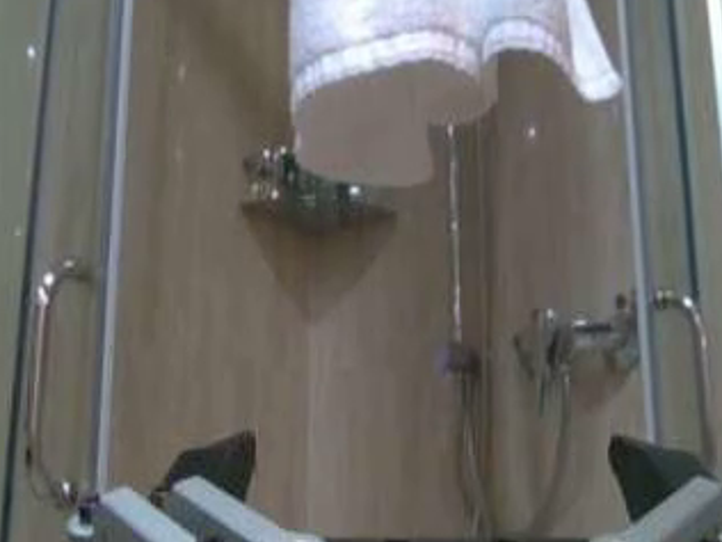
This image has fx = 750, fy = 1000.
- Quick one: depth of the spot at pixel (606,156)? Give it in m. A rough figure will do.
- 1.25 m
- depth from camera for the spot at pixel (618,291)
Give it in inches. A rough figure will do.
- 47 in
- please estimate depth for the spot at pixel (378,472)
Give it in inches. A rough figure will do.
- 56 in
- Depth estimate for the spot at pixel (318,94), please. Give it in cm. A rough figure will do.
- 52 cm
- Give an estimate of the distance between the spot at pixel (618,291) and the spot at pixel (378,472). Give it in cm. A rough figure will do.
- 52 cm
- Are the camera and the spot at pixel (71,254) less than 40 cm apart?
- no
